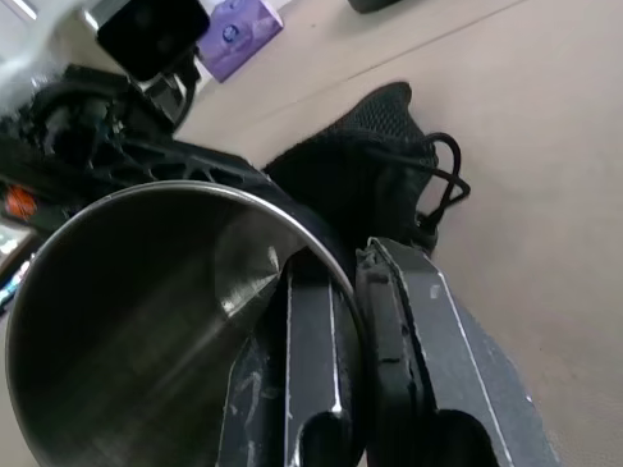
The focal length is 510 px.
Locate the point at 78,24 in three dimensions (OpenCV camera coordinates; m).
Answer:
(-0.082, -0.074, 0.170)

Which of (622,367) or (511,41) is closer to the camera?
(622,367)

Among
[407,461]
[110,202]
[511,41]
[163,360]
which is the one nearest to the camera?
[407,461]

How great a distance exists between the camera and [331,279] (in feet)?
0.253

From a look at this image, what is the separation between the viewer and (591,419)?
10.5cm

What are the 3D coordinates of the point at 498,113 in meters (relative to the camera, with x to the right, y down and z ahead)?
(0.071, -0.046, 0.193)

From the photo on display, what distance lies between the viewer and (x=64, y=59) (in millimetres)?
175

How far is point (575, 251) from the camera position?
13.4 cm

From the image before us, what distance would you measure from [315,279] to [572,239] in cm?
9.0

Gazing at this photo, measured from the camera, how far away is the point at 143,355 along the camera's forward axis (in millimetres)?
115

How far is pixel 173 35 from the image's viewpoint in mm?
188

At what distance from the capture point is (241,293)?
5.38 inches

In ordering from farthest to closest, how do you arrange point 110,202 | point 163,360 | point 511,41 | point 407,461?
point 511,41, point 163,360, point 110,202, point 407,461

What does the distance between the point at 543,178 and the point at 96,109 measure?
147 mm

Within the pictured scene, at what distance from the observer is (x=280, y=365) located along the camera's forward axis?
66 mm

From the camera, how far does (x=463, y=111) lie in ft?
0.688

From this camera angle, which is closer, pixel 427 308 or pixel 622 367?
pixel 427 308

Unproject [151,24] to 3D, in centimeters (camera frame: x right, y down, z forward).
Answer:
(-5.9, -7.7, 18.1)

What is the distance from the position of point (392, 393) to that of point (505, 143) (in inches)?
5.46

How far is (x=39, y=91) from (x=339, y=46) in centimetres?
28.4

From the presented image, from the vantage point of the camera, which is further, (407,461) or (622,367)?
(622,367)

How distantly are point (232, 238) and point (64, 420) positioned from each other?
0.182 feet

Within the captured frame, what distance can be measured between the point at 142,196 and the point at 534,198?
0.117 metres
